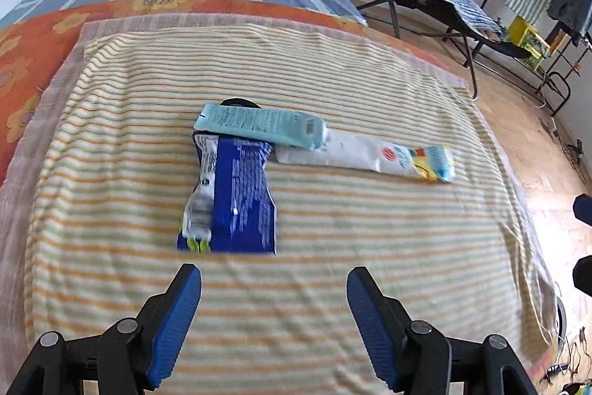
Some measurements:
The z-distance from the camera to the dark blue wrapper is 7 inches.
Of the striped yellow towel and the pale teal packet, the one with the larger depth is the pale teal packet.
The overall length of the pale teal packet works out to 4 inches.
